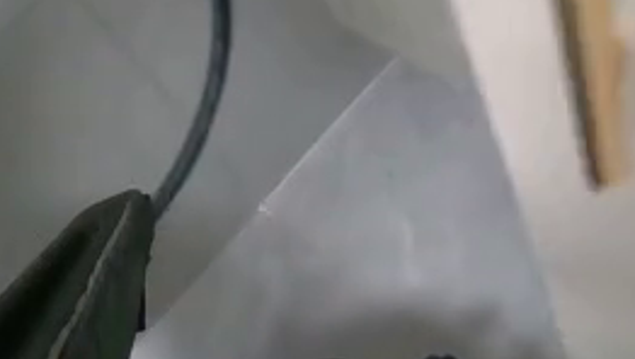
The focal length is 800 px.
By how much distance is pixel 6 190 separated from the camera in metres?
0.757

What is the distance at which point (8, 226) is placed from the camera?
30.74 inches

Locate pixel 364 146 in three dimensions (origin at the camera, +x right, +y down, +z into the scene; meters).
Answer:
(0.059, -0.038, 0.969)

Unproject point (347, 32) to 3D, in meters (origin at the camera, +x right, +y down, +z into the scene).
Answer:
(0.037, -0.163, 0.913)

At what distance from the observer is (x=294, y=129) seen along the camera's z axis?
948 millimetres

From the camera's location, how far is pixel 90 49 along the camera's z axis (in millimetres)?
729

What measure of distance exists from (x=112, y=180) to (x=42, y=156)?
0.080 metres

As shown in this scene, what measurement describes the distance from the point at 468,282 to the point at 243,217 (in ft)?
0.971

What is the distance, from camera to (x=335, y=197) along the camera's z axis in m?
0.963

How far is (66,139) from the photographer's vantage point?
0.764 meters

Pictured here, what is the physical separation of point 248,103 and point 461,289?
304 mm

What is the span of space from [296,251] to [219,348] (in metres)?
0.148

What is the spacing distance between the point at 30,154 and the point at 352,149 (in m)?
0.375

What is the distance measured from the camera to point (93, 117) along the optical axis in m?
0.766

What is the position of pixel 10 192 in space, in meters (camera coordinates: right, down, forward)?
(-0.276, 0.014, 0.762)

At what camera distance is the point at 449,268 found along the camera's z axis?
0.855 m

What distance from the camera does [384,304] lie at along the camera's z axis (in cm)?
87.7

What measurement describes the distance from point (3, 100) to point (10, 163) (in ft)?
0.209
